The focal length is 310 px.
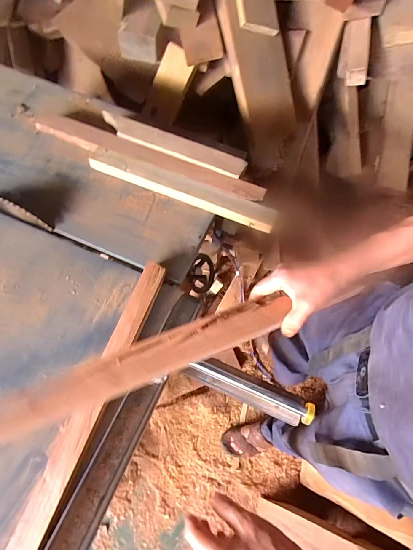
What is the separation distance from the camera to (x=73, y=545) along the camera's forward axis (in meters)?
0.472

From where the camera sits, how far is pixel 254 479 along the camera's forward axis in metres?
1.113

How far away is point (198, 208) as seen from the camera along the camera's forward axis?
2.374 feet

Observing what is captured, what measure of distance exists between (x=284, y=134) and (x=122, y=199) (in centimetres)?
65.5

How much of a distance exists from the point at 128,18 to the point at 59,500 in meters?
1.274

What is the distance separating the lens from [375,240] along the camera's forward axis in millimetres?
430

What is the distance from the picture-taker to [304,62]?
43.38 inches

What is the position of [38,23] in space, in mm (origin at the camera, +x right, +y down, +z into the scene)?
(-629, -943, 1180)

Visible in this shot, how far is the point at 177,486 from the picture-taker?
1109mm

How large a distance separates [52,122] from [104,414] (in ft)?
2.336

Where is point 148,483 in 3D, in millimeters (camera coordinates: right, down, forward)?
(-207, 739, 1116)

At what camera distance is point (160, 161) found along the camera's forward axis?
0.751 metres

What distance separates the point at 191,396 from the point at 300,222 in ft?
2.555

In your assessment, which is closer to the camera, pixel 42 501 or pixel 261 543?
pixel 261 543

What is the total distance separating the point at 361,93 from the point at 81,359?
1.268 m

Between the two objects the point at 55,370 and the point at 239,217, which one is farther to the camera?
the point at 239,217

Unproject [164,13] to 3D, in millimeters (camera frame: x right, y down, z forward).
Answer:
(-126, -788, 947)

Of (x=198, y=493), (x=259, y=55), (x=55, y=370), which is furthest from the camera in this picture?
(x=198, y=493)

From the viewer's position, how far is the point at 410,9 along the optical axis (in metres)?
0.934

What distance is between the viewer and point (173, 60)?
3.424 feet

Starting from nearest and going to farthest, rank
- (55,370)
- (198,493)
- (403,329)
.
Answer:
(403,329) < (55,370) < (198,493)

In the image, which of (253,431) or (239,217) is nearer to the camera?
(239,217)

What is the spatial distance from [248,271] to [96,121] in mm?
773
